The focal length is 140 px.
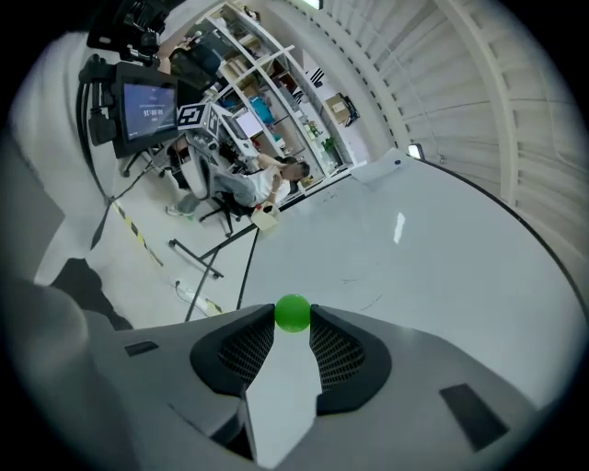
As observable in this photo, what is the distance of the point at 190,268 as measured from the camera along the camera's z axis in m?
1.08

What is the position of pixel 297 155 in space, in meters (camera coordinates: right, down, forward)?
(0.093, -2.090, 3.396)

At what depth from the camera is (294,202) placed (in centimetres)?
81.5

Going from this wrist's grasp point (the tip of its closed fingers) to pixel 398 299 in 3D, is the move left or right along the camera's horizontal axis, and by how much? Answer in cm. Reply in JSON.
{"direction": "right", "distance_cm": 23.1}

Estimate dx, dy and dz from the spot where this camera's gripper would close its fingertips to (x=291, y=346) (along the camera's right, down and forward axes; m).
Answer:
(0.000, 0.222, 0.180)

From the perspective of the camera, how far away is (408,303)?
0.732ft

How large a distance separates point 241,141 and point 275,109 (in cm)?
236.3

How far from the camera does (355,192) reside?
0.57 m

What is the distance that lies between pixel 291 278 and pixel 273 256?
6.28 inches

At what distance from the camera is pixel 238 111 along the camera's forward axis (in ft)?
4.58

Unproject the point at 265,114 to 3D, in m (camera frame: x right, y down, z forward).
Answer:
(-0.425, -1.779, 1.656)

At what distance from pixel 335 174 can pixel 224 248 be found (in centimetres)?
194.9

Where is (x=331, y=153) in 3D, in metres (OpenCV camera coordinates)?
(0.603, -1.306, 2.000)

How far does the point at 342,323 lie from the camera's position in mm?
68

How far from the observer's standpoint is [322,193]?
0.72m

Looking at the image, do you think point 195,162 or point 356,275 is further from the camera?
point 356,275

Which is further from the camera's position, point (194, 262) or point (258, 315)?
point (194, 262)

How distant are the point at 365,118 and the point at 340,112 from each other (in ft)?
3.22

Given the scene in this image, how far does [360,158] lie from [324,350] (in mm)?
3240

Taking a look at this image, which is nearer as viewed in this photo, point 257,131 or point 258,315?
point 258,315

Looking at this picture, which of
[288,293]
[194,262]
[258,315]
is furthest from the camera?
[194,262]

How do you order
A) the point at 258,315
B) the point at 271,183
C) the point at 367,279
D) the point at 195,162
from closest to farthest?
1. the point at 258,315
2. the point at 195,162
3. the point at 367,279
4. the point at 271,183

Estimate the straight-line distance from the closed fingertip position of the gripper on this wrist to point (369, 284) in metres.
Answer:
0.28

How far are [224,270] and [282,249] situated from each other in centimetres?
118.7

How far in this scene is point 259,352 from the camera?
3.12 inches

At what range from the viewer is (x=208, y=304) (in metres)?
1.08

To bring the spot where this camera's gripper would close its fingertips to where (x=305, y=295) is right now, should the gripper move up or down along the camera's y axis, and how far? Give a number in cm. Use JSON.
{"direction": "down", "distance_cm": 12.1}
